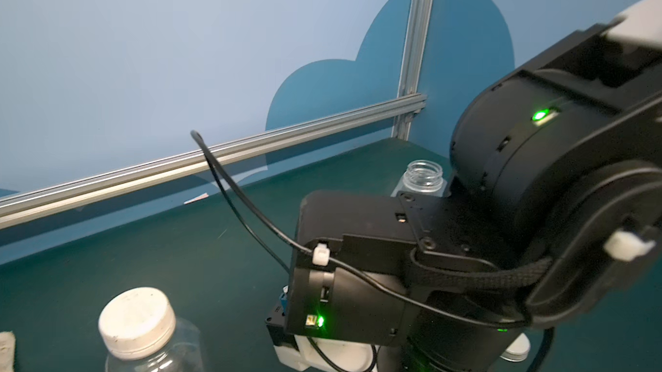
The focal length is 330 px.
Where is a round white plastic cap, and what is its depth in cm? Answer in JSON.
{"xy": [136, 319], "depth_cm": 17.6}
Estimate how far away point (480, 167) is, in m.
0.14
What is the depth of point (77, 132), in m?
0.48
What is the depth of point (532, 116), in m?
0.12
